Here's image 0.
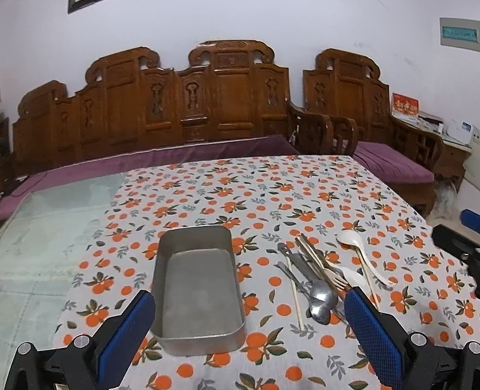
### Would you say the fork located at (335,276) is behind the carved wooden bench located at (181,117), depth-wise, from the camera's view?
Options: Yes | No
No

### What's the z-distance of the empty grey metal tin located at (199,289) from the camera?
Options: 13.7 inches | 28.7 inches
13.7 inches

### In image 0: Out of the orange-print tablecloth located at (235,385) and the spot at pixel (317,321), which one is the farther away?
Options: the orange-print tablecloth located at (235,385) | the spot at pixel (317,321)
the spot at pixel (317,321)

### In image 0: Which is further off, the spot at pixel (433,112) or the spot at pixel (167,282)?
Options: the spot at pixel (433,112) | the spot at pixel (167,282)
the spot at pixel (433,112)

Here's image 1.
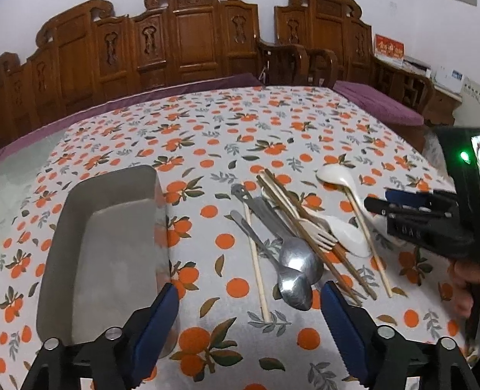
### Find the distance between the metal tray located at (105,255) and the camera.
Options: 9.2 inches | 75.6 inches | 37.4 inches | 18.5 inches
9.2 inches

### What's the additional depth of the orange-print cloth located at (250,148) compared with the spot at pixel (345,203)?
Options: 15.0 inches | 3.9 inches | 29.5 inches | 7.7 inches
3.9 inches

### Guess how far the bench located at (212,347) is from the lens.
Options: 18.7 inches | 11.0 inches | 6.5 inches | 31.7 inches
6.5 inches

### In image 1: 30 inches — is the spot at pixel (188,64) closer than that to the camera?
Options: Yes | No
No

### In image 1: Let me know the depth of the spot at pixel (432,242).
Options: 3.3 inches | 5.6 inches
5.6 inches

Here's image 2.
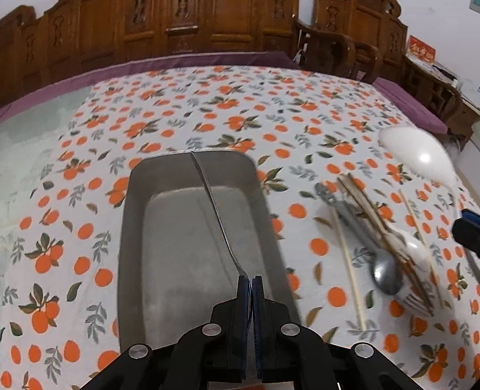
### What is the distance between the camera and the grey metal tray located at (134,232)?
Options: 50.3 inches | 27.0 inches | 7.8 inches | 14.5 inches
7.8 inches

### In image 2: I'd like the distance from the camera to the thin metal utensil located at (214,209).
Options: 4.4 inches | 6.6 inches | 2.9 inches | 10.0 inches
10.0 inches

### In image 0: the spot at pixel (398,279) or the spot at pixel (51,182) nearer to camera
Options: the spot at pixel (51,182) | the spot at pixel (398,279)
the spot at pixel (398,279)

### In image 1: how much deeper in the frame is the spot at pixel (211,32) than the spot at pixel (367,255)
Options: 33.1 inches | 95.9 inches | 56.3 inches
33.1 inches

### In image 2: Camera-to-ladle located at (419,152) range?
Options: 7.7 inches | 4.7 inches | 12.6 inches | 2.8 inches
4.7 inches

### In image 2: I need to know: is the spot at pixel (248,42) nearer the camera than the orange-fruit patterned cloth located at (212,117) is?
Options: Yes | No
No

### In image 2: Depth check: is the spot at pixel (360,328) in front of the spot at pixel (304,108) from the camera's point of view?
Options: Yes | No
Yes

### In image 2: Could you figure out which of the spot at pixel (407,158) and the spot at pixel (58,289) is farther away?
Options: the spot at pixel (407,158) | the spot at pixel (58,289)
the spot at pixel (58,289)

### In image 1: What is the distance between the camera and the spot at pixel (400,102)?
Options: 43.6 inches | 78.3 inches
43.6 inches

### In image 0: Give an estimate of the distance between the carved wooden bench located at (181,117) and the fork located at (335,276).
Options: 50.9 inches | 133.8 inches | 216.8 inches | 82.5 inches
50.9 inches

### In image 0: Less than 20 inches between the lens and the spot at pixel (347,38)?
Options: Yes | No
No

